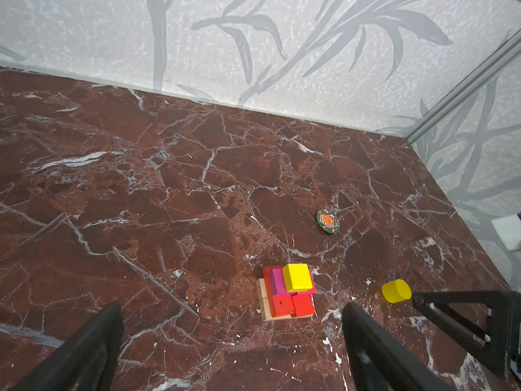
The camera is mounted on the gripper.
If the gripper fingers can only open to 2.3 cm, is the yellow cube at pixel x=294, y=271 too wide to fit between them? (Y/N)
Y.
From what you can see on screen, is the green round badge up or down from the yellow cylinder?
Up.
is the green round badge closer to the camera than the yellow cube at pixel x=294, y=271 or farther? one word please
Farther.
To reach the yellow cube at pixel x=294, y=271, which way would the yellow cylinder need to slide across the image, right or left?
Left.
